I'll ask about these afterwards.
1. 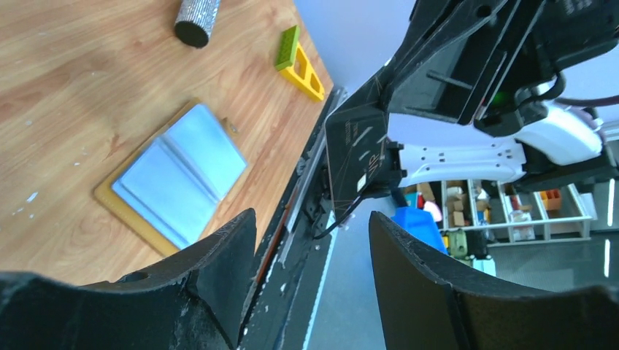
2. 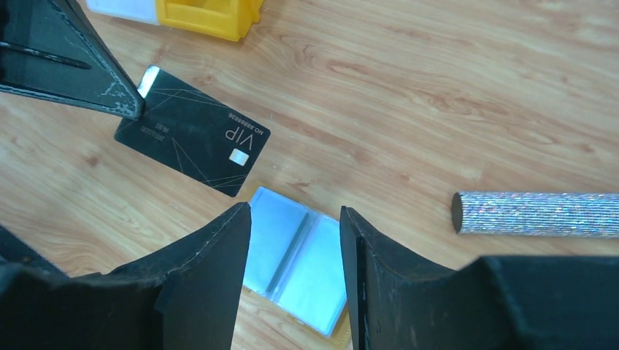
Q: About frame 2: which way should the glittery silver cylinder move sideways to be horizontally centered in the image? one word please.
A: Left
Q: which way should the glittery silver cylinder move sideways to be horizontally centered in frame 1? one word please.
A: Right
